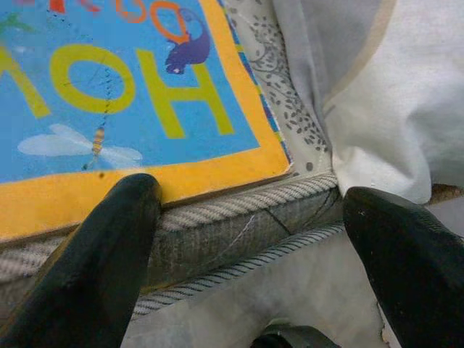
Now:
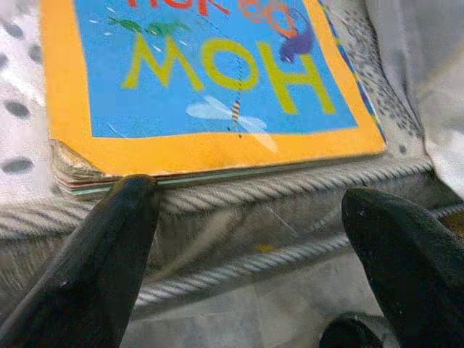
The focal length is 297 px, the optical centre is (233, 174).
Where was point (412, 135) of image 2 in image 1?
[320, 150]
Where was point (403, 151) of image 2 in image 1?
[310, 169]
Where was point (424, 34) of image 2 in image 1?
[326, 46]
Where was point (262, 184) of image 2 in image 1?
hidden
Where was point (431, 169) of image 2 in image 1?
[338, 187]
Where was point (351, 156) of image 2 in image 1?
[251, 184]
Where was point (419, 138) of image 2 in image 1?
[327, 153]
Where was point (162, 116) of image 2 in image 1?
out of view
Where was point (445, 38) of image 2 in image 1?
[345, 53]
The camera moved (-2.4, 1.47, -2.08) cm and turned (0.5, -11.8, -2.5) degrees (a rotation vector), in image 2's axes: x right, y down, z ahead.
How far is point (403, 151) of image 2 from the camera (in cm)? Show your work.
In image 1: (310, 169)
Lens distortion: small
Without the rotation = (310, 169) rotated by (-0.5, 11.8, 2.5) degrees = (380, 176)
Shift in y = 176 - 151 = 25 px
Pixels from centre = 176 - 174 = 2 px
Depth = (focal length * move down - pixels from centre * move ahead) / shift = (297 * 1.47 - 2 * (-2.08)) / 25 = (436.59 - (-4.16)) / 25 = 440.75 / 25 = 17.6 cm
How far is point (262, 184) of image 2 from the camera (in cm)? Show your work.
In image 1: hidden, so can't triangulate
Depth by eye: about 12.2 cm
